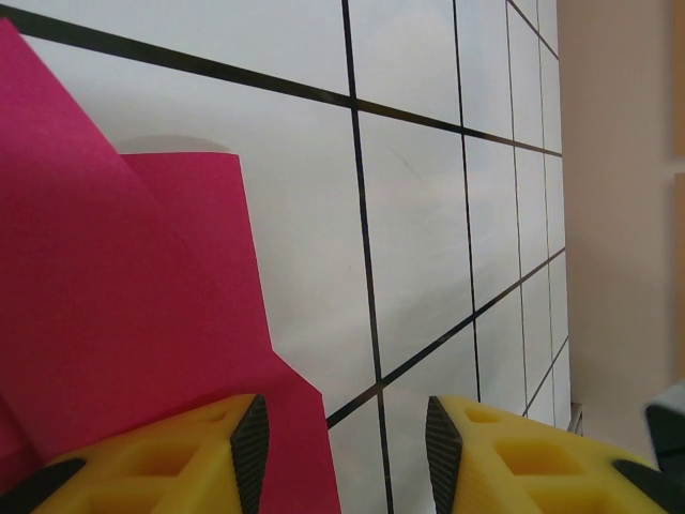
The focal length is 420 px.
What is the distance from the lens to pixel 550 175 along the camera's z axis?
40.6 cm

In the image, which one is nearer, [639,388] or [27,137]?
[27,137]

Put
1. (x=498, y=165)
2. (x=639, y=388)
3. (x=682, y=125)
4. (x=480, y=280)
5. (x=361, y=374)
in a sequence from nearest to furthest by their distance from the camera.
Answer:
(x=361, y=374) < (x=480, y=280) < (x=498, y=165) < (x=682, y=125) < (x=639, y=388)

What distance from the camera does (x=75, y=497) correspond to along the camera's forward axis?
5.7 centimetres

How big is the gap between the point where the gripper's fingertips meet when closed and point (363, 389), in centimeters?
5.4

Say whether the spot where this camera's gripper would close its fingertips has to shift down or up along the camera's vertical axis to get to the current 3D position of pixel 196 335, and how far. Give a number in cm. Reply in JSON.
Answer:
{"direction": "up", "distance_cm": 1.9}

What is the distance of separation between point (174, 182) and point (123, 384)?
0.039 meters

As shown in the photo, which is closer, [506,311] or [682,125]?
[506,311]

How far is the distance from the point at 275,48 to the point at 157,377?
0.088 meters

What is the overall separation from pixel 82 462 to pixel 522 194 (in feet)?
1.058

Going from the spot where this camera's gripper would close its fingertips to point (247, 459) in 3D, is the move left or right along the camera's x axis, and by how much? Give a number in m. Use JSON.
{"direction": "left", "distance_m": 0.020}

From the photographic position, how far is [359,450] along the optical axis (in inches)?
5.69

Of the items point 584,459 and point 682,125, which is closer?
point 584,459

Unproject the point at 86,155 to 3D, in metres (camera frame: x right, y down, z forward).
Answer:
(-0.043, -0.017, 0.071)

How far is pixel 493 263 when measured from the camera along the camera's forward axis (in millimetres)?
262

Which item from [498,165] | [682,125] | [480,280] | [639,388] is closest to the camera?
[480,280]

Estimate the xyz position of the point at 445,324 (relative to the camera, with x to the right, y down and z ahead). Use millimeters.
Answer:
(50, 31, 203)

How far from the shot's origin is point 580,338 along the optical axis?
52.7 cm

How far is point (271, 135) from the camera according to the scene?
0.113 metres

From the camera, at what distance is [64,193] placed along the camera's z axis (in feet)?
0.222

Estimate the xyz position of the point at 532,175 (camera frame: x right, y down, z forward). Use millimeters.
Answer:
(158, -69, 346)

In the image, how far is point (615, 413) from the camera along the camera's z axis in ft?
1.725

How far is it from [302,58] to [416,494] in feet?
0.564

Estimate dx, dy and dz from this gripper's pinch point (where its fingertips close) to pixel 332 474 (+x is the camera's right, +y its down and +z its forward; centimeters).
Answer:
(-0.4, 2.8, 2.7)

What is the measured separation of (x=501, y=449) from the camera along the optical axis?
0.071 metres

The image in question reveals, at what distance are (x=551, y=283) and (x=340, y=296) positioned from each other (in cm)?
33.9

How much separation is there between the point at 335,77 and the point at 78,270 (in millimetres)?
98
